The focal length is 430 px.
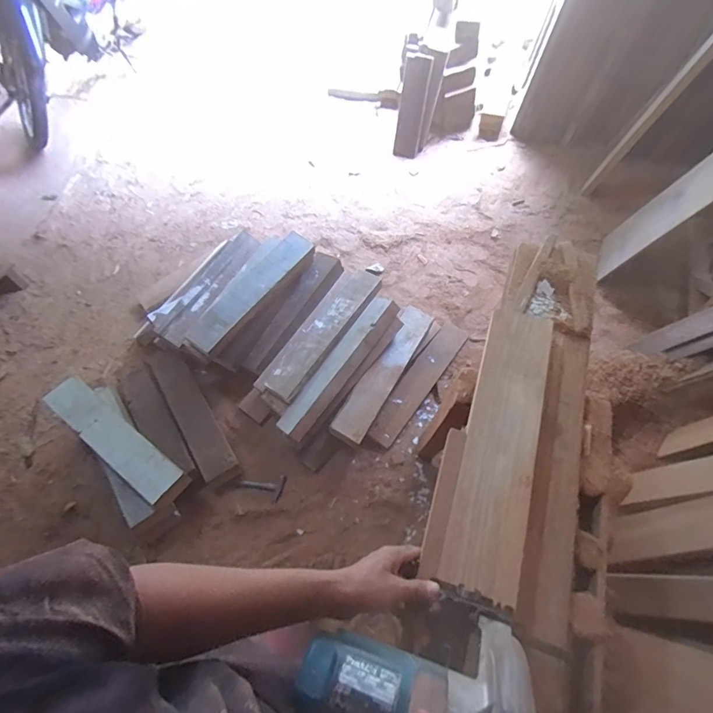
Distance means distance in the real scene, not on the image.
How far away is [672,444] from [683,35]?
149.7 cm

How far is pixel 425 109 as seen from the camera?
6.255 ft

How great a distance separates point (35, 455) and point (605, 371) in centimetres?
182.3

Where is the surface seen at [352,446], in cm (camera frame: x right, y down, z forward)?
(-1.4, 29.2, 138.8)

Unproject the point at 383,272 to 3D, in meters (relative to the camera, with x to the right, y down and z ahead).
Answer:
(0.109, -0.338, 1.716)

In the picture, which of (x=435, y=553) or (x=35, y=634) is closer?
(x=35, y=634)

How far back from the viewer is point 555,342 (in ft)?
2.543

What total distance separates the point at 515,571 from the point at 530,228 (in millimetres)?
1536

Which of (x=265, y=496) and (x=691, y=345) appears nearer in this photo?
(x=691, y=345)

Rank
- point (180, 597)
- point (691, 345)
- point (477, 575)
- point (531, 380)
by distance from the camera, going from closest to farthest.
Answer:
point (180, 597) < point (477, 575) < point (531, 380) < point (691, 345)

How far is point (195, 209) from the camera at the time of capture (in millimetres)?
1989

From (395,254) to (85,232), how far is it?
55.80 inches

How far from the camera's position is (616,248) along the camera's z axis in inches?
62.21

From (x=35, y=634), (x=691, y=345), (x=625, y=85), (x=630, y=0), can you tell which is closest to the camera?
(x=35, y=634)

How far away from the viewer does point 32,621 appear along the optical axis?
263 mm

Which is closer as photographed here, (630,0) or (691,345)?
(691,345)

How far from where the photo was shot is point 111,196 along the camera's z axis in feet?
6.584

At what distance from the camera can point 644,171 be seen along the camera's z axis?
68.34 inches

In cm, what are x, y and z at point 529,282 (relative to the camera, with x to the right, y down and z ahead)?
(33.0, -14.1, 81.7)

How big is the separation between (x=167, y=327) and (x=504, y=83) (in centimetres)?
193.0

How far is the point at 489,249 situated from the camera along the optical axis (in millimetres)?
1741

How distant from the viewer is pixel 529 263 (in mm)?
846

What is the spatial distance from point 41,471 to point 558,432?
1574 mm
